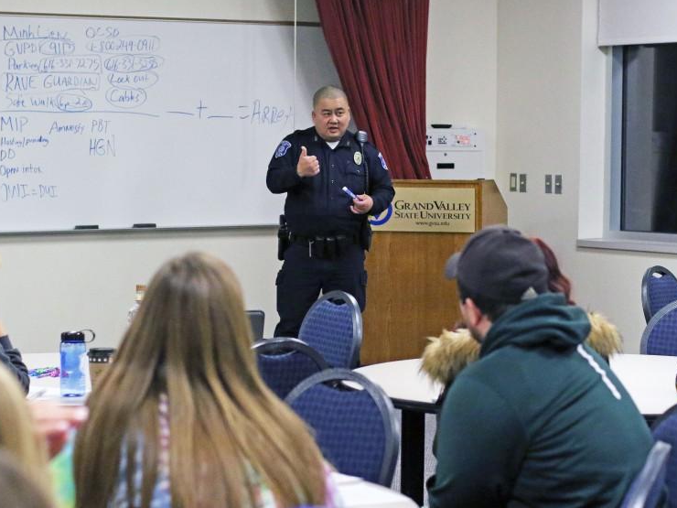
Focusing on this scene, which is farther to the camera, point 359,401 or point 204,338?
point 359,401

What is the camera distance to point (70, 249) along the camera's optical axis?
722cm

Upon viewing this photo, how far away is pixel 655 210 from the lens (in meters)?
7.86

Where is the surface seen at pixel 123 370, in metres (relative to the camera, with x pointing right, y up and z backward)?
(-0.35, -0.19, -2.02)

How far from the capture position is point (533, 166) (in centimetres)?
818

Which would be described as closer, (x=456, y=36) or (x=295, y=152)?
(x=295, y=152)

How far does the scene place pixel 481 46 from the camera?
27.3ft

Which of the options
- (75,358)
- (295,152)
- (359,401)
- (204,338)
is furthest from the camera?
(295,152)

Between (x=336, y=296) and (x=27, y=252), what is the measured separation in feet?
9.15

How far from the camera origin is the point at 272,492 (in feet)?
6.17

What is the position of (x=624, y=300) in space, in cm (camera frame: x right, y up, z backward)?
(177, -29, -770)

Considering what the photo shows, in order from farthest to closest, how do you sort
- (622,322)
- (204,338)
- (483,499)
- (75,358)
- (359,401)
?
1. (622,322)
2. (75,358)
3. (359,401)
4. (483,499)
5. (204,338)

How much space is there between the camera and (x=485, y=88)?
8363 mm

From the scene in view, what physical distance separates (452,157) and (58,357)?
3.98 m

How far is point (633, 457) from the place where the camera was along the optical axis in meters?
2.43

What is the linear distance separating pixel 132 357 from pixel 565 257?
6.31 metres

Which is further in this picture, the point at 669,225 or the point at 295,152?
the point at 669,225

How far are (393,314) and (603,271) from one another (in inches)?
53.5

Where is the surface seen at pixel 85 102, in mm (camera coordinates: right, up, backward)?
(-1458, 876, -7142)

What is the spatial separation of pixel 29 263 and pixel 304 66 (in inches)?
83.2

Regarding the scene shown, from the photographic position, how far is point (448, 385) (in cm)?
339

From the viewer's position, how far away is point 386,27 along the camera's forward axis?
7830 mm

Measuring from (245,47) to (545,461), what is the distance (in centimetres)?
555
